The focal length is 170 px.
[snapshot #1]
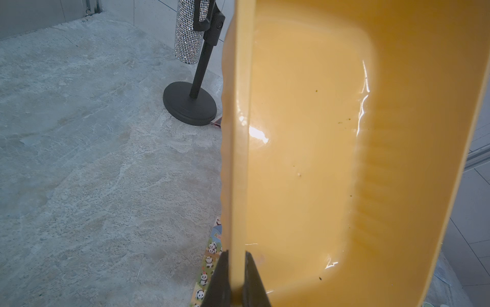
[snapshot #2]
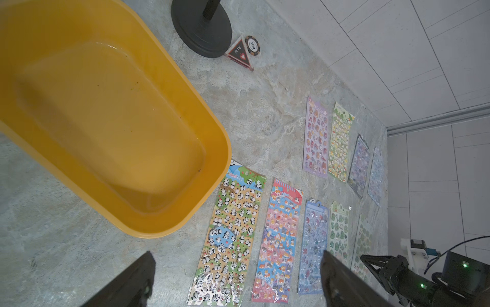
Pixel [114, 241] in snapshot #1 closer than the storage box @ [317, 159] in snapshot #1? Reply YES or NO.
NO

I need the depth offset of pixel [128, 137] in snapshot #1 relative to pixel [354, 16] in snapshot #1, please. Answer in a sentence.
Behind pixel [354, 16] in snapshot #1, at a greater camera distance, sits pixel [128, 137] in snapshot #1, by 12.4 cm.

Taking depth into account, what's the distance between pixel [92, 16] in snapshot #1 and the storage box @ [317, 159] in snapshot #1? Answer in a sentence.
A straight line from pixel [92, 16] in snapshot #1 to the storage box @ [317, 159] in snapshot #1 would be 55.2 cm long.

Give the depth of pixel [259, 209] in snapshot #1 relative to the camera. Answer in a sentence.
Pixel [259, 209] in snapshot #1 appears at a camera distance of 14.5 cm.

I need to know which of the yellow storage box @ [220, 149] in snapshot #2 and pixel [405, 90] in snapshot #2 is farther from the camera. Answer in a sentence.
Of the pair the yellow storage box @ [220, 149] in snapshot #2 and pixel [405, 90] in snapshot #2, the one farther out is pixel [405, 90] in snapshot #2.

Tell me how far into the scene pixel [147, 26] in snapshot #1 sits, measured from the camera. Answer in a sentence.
The depth of pixel [147, 26] in snapshot #1 is 43.2 cm.

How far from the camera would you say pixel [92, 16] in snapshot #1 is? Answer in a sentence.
Pixel [92, 16] in snapshot #1 has a depth from the camera of 38.6 cm.

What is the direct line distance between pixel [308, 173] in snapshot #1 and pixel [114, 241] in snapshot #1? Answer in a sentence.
The Euclidean distance from pixel [308, 173] in snapshot #1 to pixel [114, 241] in snapshot #1 measures 21.5 cm.

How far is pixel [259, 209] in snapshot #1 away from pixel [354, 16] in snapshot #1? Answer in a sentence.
The Euclidean distance from pixel [259, 209] in snapshot #1 to pixel [354, 16] in snapshot #1 measures 16.5 cm.

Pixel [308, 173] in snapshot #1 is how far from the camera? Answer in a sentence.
From where the picture was taken, pixel [308, 173] in snapshot #1 is about 15.7 cm away.

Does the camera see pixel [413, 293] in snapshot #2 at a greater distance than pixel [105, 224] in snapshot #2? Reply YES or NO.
YES

